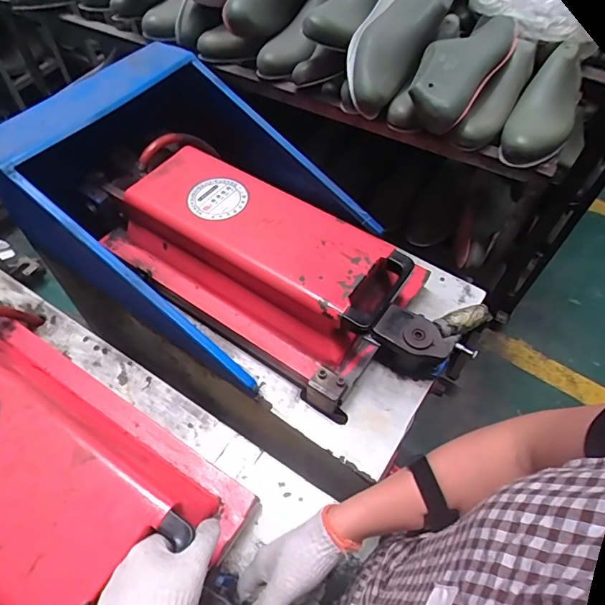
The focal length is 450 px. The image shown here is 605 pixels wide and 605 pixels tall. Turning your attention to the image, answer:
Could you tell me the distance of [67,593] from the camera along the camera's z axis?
0.425m

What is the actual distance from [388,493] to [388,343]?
24.3 centimetres

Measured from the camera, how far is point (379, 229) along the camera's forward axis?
85.2cm

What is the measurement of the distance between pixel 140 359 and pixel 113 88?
1.693 feet

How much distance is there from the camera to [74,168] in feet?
2.500

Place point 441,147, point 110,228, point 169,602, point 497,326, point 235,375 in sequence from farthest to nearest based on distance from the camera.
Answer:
point 497,326
point 110,228
point 441,147
point 235,375
point 169,602

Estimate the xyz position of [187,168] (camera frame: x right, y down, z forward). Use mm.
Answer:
(-199, -233, 780)

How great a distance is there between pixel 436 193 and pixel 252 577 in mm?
748

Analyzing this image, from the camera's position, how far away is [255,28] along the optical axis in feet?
2.657

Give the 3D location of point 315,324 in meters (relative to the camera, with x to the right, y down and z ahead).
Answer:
(0.019, 0.032, 0.653)

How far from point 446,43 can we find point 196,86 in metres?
0.456

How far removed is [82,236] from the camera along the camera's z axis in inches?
25.42

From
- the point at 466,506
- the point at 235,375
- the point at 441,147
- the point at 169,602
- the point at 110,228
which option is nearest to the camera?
the point at 169,602

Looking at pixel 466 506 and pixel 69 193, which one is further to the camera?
pixel 69 193

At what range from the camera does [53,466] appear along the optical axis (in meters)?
0.492

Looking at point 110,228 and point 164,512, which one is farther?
point 110,228

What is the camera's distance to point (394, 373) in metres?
0.706

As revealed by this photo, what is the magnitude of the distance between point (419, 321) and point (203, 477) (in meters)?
0.377

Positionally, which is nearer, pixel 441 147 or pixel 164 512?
pixel 164 512

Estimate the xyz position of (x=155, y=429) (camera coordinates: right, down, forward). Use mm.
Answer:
(-198, 171, 605)

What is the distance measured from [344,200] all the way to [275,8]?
1.142ft

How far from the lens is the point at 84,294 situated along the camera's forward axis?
2.865 feet

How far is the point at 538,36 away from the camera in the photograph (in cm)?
75.3
